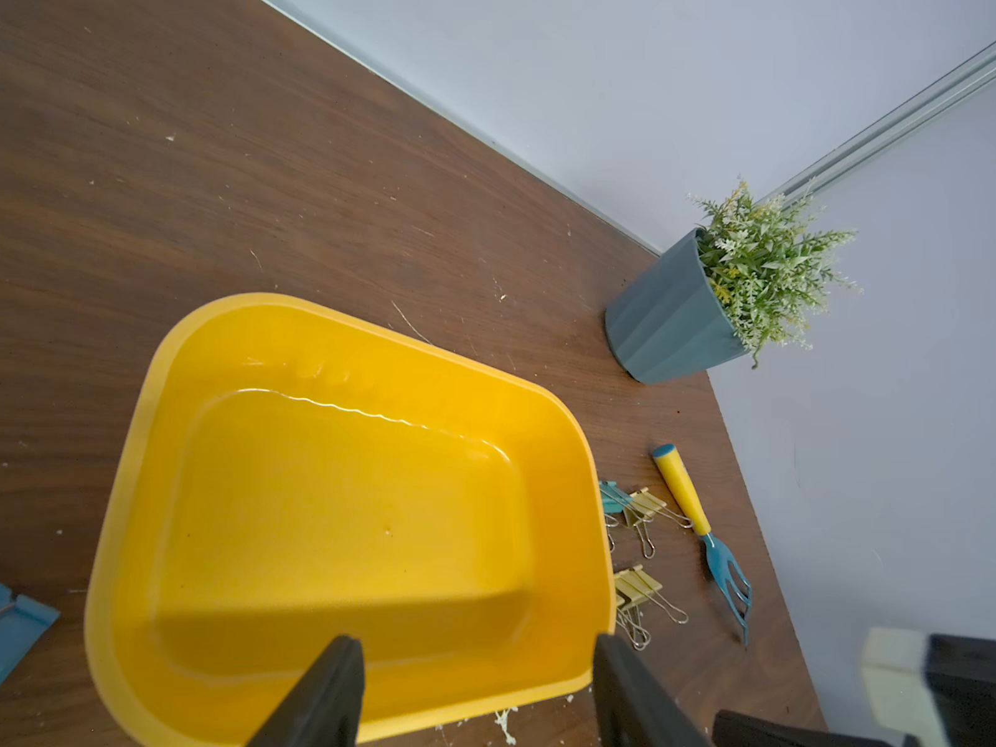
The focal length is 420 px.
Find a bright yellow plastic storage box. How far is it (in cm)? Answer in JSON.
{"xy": [358, 486], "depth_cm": 24.6}
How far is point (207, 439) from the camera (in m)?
0.207
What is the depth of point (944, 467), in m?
0.500
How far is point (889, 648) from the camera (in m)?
0.178
